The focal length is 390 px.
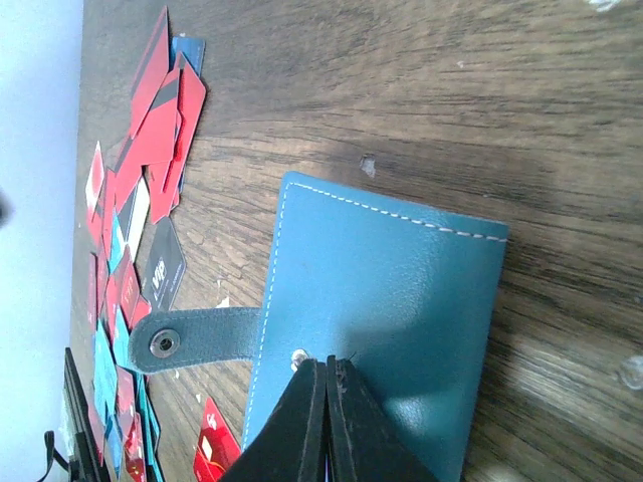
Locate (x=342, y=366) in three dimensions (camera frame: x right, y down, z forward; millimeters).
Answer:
(5, 27, 85)

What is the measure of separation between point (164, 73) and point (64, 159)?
0.460 metres

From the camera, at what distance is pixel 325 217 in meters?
0.104

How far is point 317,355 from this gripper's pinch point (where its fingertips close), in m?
0.010

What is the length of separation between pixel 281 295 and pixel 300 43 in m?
0.090

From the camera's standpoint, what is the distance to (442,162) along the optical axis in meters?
0.095

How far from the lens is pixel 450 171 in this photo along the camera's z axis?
0.093m

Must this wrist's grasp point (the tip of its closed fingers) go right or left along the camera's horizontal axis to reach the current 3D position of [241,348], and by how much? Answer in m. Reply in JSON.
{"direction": "left", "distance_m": 0.030}

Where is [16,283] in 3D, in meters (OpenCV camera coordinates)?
(-0.473, 0.067, 0.606)

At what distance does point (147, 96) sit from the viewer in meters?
0.276

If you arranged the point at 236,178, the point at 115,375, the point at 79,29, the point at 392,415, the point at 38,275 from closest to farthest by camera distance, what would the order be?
1. the point at 392,415
2. the point at 236,178
3. the point at 115,375
4. the point at 79,29
5. the point at 38,275

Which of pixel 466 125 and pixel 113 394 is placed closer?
pixel 466 125

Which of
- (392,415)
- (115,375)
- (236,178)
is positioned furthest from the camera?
(115,375)

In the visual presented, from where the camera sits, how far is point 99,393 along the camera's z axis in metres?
0.415

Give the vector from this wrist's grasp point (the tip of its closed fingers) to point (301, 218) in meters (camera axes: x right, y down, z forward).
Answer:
(-0.007, -0.041, 0.016)

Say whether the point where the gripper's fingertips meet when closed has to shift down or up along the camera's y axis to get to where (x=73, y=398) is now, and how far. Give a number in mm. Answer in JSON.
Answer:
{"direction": "down", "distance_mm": 194}

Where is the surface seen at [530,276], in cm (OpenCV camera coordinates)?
(4.3, 0.7, 7.9)

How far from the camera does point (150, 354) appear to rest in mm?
127

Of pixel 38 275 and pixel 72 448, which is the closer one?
pixel 72 448

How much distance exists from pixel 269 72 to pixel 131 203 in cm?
20.9

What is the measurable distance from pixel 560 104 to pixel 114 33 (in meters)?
0.429

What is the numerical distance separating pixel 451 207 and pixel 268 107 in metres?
0.093

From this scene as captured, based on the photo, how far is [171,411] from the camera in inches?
2.63

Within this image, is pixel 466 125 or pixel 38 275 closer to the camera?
pixel 466 125

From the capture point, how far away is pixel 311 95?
13.5cm

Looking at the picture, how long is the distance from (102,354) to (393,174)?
39.7 cm

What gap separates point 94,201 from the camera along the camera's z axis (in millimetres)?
448
